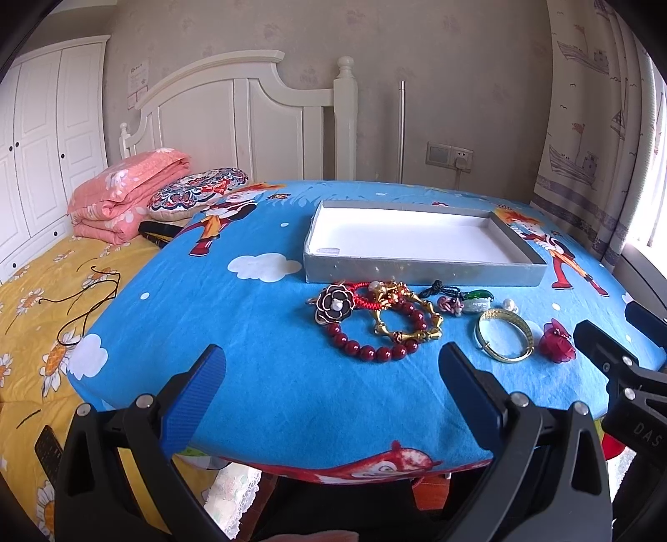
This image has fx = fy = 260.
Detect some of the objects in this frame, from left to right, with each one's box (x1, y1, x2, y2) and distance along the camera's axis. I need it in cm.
- patterned pillow: [148, 168, 248, 222]; 64.6 cm
- silver box tray: [303, 201, 547, 286]; 32.8 cm
- black flower ornament: [315, 284, 355, 325]; 19.4 cm
- dark red bead bracelet: [326, 322, 419, 362]; 18.2 cm
- green jade pendant: [463, 289, 494, 301]; 23.1 cm
- gold bangle: [475, 308, 534, 363]; 20.1 cm

